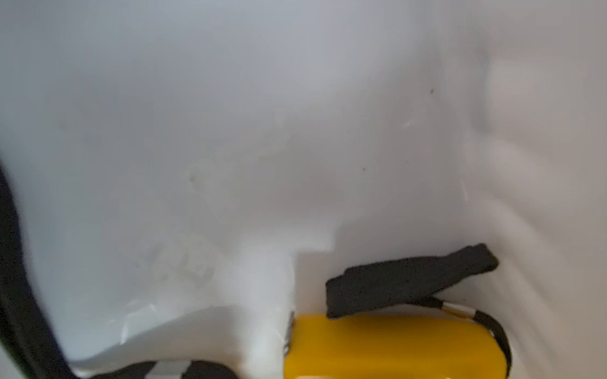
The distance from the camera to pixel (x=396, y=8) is 8 cm.
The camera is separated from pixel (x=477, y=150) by 9 cm.
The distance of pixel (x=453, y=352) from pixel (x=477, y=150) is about 5 cm.
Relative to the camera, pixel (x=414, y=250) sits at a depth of 10 cm.
